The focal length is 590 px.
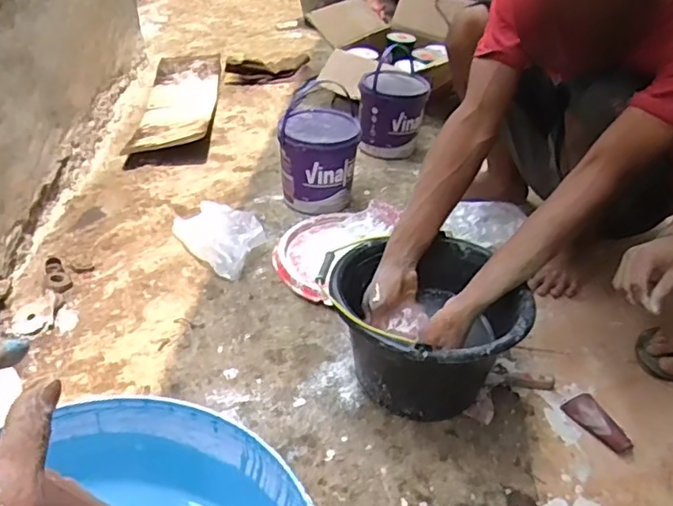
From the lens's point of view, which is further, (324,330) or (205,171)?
(205,171)

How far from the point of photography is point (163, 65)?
2.078 metres

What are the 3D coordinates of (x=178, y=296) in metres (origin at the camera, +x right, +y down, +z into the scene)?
(-0.300, 0.081, 1.109)

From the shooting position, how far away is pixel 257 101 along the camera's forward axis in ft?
5.998

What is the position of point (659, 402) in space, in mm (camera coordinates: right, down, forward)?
(526, 242, 954)

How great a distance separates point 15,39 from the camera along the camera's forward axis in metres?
1.152

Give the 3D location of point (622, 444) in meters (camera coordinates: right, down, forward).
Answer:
(0.430, 0.288, 0.883)

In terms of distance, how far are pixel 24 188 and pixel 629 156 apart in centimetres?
109.3

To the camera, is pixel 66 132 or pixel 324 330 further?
pixel 66 132

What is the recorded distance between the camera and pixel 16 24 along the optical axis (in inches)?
45.49

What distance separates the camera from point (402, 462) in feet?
2.739

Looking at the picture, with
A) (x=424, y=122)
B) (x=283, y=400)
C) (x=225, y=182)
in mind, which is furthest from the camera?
(x=424, y=122)

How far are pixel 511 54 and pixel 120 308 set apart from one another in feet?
2.661

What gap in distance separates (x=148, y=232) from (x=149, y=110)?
0.666 metres

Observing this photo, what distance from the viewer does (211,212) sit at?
1.260 metres

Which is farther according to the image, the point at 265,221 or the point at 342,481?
the point at 265,221

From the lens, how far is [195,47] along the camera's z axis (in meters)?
2.227

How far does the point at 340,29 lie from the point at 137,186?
2.788 feet

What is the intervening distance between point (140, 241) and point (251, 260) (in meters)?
0.251

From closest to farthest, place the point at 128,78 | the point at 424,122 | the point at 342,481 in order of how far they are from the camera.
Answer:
the point at 342,481
the point at 424,122
the point at 128,78

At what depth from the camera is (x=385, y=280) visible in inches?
36.11

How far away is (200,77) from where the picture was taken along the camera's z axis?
1950 mm

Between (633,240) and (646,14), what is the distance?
0.597 meters
